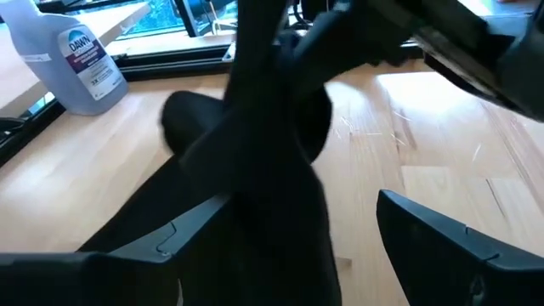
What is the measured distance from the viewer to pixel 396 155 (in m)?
0.271

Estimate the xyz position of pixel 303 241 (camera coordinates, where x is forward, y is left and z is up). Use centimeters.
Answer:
(11.2, -1.2, -3.5)

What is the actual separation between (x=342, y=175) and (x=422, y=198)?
0.230ft

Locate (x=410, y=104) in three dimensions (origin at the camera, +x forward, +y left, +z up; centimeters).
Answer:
(32.1, -16.0, 5.9)

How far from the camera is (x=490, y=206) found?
0.710ft

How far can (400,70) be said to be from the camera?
375 millimetres

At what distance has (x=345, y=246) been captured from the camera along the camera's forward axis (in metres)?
0.215

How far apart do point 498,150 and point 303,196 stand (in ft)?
0.801

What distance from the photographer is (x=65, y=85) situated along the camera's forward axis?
410mm

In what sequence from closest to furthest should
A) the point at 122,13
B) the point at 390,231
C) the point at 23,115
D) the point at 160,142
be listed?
the point at 390,231 → the point at 160,142 → the point at 23,115 → the point at 122,13

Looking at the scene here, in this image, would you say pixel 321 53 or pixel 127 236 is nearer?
pixel 321 53

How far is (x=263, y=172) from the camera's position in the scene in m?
0.112

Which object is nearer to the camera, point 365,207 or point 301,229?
point 301,229

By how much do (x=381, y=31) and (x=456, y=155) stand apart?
0.733 feet

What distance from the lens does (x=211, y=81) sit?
1.485ft

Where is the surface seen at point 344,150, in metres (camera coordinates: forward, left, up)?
(0.289, -0.074, 0.006)

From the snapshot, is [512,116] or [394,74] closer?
[512,116]

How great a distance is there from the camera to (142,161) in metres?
0.337

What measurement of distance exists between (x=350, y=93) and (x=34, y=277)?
1.187 feet

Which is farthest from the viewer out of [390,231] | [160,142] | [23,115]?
[23,115]

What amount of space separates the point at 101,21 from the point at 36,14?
1.592 feet

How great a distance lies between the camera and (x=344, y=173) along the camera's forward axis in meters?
0.266

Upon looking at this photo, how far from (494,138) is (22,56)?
0.599m
